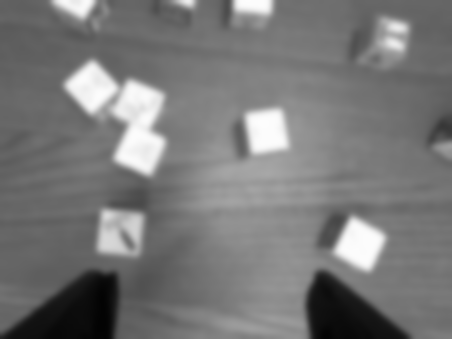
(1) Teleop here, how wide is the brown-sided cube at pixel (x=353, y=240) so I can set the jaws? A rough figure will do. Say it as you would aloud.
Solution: forty-three millimetres
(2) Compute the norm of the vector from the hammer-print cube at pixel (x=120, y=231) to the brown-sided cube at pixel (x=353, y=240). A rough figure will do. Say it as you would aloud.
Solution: one hundred sixty-nine millimetres
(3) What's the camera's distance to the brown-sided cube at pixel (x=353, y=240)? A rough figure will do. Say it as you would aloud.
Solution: two hundred fifty-seven millimetres
